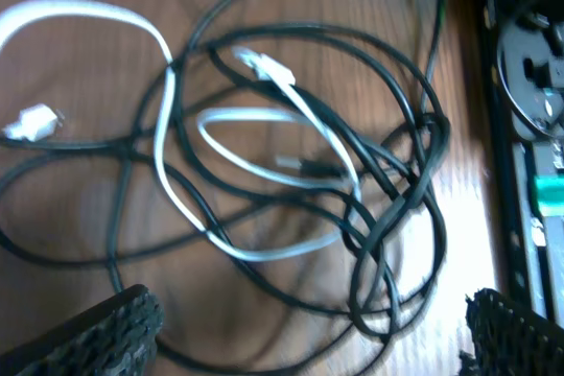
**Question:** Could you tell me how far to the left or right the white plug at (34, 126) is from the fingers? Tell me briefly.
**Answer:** Close to 0.146 meters to the left.

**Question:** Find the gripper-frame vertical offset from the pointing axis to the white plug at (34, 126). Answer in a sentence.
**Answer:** The gripper's vertical error to the white plug at (34, 126), expressed in its own frame, is 0.024 meters up.

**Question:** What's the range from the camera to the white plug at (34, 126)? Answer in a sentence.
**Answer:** The white plug at (34, 126) sits about 0.175 meters away.

